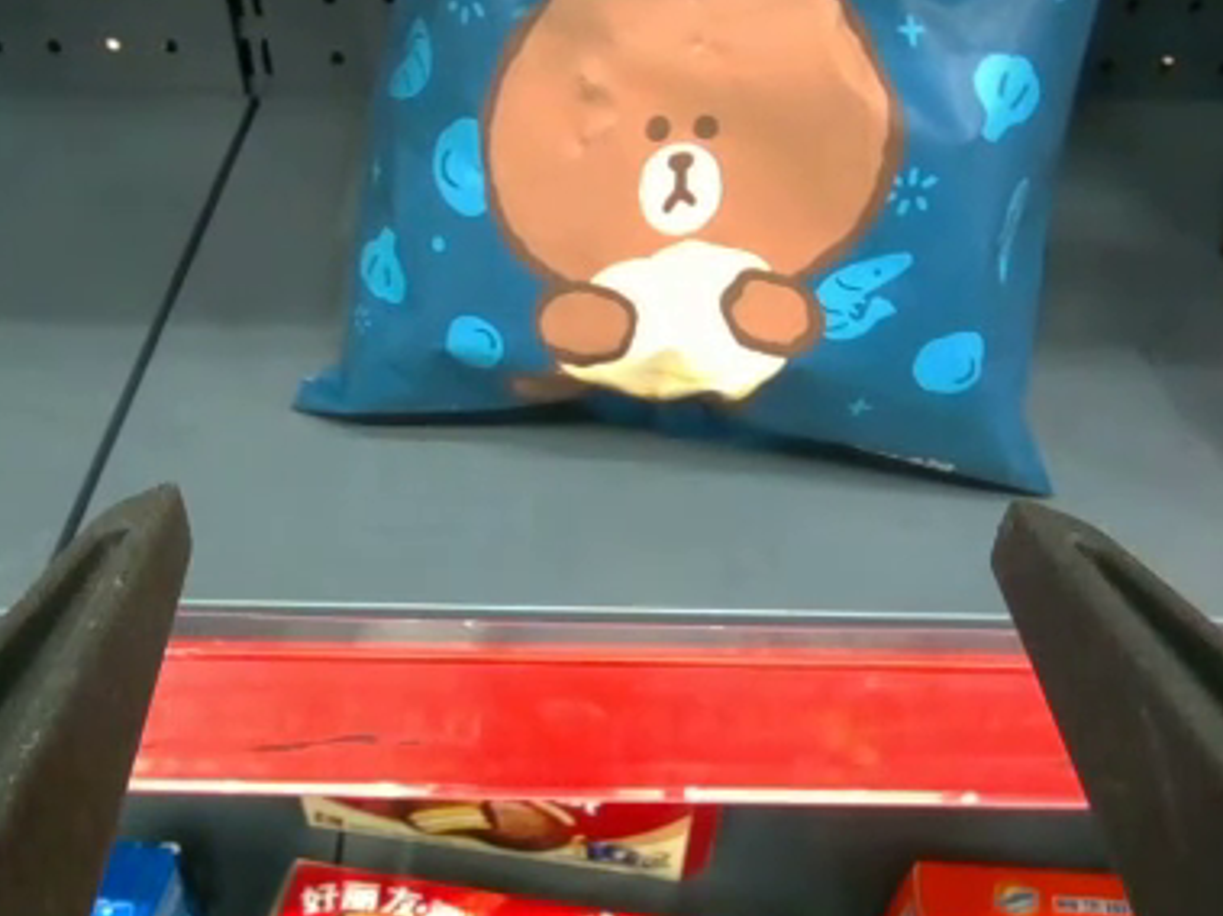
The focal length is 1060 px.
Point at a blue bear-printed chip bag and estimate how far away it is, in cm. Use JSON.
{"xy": [711, 182], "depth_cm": 23.4}
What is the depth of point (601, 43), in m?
0.220
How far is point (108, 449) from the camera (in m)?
0.314
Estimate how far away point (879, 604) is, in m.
0.274
